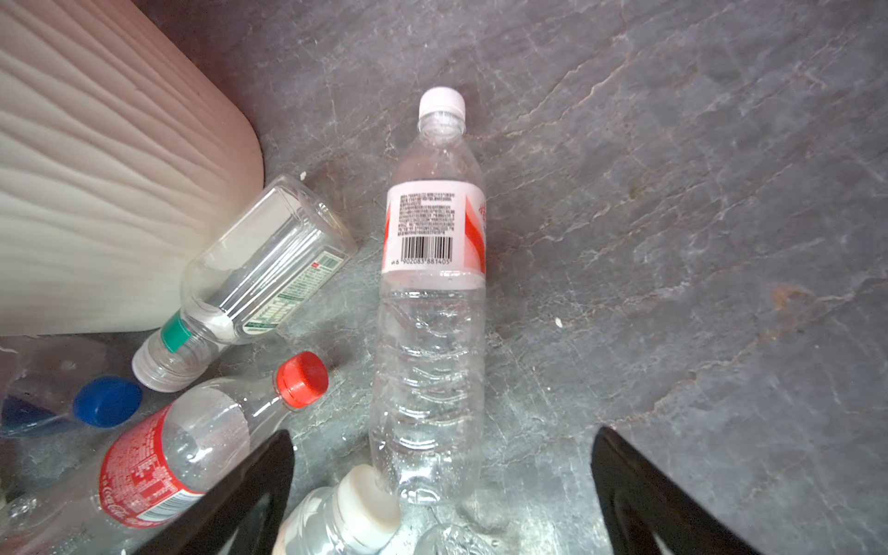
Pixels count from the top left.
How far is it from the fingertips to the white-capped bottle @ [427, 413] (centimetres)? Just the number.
6.9
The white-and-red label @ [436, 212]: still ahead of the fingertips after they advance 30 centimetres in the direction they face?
Nope.
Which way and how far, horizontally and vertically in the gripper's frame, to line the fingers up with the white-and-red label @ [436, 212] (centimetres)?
0.1 right and 3.6 up
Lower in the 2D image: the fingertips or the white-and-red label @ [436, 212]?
The fingertips.
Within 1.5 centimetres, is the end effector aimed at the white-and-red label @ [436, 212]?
Nope.
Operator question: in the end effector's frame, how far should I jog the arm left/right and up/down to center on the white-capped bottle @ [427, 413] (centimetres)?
0.4 left and 4.7 down
